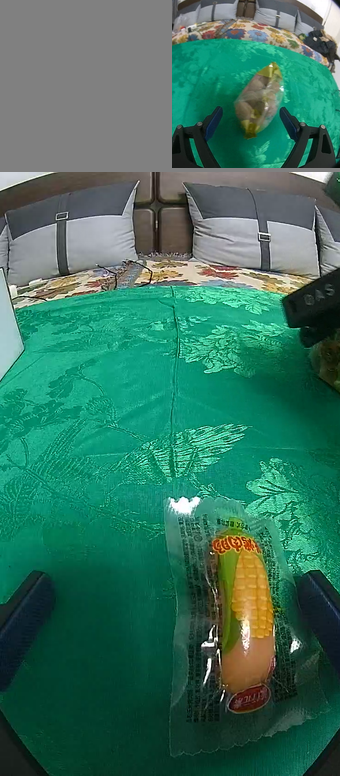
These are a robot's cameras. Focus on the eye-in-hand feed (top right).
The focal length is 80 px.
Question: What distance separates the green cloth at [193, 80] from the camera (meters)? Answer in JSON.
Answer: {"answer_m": 0.153}

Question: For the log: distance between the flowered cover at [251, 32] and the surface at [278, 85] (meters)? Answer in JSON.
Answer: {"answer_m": 0.573}

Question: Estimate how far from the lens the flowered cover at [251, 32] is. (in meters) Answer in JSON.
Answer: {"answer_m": 0.524}

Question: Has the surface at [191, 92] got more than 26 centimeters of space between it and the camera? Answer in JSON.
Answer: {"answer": false}

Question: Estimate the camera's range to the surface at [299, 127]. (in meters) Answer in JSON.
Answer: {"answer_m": 0.066}

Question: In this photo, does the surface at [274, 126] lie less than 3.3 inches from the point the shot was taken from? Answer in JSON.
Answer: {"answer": false}

